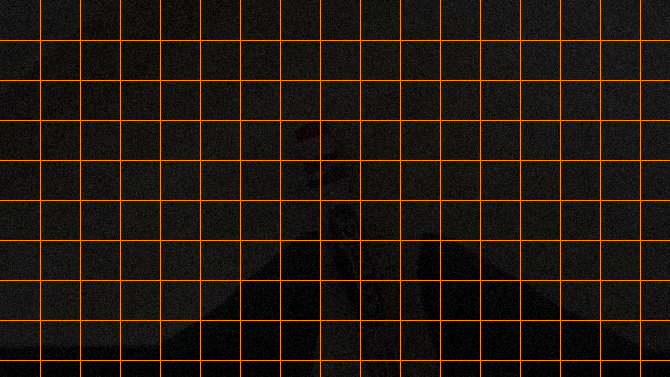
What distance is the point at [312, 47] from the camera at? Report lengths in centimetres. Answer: About 10.9 cm from the camera.
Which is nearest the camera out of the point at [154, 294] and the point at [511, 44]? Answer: The closer one is the point at [511, 44].
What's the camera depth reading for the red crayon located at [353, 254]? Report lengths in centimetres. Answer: Roughly 10.5 cm.
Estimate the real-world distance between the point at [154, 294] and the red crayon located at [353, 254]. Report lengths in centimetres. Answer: About 5.8 cm apart.
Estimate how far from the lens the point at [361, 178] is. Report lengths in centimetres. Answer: The point at [361, 178] sits about 11.0 cm away.
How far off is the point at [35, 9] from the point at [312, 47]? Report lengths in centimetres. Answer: 8.0 cm
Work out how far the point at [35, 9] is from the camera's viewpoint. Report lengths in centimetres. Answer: That's 12.3 cm.
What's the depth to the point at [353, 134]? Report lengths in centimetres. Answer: Somewhere near 10.9 cm.
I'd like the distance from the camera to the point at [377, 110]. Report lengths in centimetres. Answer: Maybe 10.7 cm.
